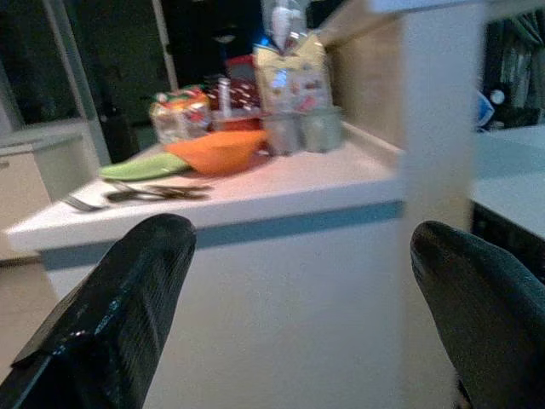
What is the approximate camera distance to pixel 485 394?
0.224 feet

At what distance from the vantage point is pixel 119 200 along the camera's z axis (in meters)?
0.552

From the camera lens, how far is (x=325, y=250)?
52.4 centimetres

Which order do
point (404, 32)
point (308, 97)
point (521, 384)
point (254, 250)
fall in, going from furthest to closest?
point (308, 97), point (254, 250), point (404, 32), point (521, 384)

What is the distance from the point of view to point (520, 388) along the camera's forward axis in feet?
0.202

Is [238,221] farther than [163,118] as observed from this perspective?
No

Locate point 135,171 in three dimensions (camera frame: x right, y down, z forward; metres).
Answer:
(-0.297, -0.067, 0.736)

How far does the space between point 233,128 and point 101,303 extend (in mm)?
728

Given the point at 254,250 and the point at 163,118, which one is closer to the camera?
the point at 254,250

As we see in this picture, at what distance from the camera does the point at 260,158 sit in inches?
28.61

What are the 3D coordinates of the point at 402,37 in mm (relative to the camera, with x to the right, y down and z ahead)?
(152, -199, 413)

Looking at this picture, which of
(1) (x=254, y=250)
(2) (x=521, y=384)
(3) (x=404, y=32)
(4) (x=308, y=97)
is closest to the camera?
(2) (x=521, y=384)

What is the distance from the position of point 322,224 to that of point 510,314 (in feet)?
1.461

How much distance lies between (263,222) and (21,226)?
350 mm

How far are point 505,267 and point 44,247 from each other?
56.8cm

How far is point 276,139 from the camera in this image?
27.86 inches

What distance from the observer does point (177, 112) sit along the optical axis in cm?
86.2

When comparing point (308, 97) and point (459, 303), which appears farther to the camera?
point (308, 97)

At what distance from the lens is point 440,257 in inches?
3.31

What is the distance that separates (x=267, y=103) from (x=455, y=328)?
74.8 cm

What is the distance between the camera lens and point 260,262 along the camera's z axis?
20.91 inches

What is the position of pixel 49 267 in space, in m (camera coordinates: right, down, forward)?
(-0.344, 0.099, 0.526)

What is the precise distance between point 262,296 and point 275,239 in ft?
0.348
